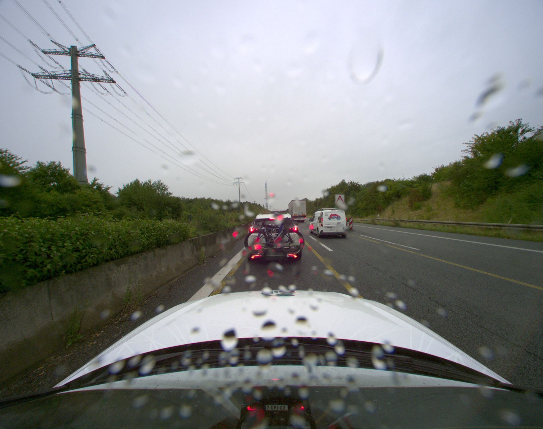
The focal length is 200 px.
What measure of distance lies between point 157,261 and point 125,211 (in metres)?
34.3

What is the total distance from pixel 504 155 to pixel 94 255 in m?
28.6

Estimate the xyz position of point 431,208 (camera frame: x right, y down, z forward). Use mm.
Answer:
(17627, -588, 22927)

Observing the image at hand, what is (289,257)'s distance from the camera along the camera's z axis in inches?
218

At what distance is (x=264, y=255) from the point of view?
555cm

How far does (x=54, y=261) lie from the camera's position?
2.38 m

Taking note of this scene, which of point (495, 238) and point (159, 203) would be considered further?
point (159, 203)

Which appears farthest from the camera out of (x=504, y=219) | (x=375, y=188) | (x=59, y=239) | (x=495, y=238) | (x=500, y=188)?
(x=375, y=188)

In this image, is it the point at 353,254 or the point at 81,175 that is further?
the point at 81,175

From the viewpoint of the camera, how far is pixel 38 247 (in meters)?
2.36

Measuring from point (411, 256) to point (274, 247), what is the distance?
479 centimetres

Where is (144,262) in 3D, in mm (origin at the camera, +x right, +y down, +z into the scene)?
(-2603, 965, 4042)

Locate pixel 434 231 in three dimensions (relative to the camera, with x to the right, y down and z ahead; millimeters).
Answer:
(12006, 1358, 15288)

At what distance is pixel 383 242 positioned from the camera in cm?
1033

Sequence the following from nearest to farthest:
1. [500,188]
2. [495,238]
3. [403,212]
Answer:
[495,238], [500,188], [403,212]

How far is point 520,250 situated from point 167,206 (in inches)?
1933

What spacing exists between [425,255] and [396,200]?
33.4 metres

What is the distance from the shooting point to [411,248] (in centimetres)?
846

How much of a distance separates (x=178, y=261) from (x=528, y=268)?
9184 mm

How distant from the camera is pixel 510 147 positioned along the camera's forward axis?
18.4 metres

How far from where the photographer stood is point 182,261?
18.2 feet

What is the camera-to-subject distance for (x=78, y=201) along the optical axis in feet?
79.7

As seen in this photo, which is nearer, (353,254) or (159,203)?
(353,254)
